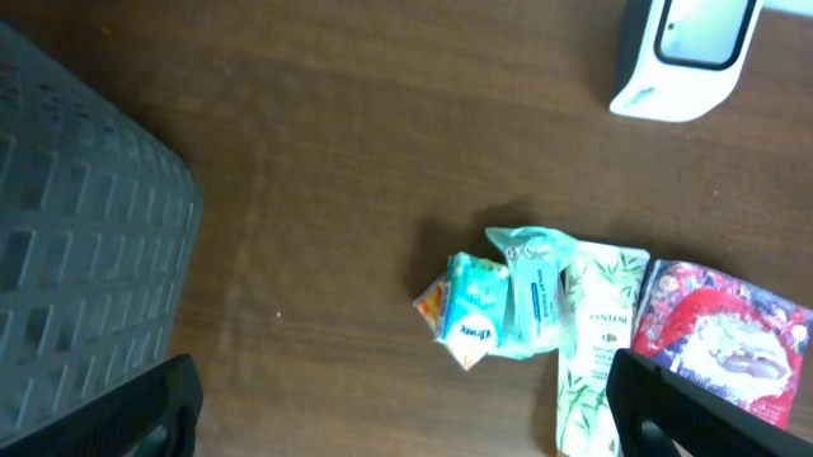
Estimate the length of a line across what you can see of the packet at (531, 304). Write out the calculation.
Physical size ≈ 11.0 cm
Edges: (531, 227), (531, 354)
Size in the image = 354 - 227 = 127 px
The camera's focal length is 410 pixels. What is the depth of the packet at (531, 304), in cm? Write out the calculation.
Depth = focal length × physical size / size in the image = 410 × 11.0 / 127 = 35.5 cm
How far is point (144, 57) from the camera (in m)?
0.404
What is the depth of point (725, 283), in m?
0.341
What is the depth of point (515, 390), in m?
0.386
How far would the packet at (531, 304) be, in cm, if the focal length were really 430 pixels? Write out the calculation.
Depth = focal length × physical size / size in the image = 430 × 11.0 / 127 = 37.2 cm
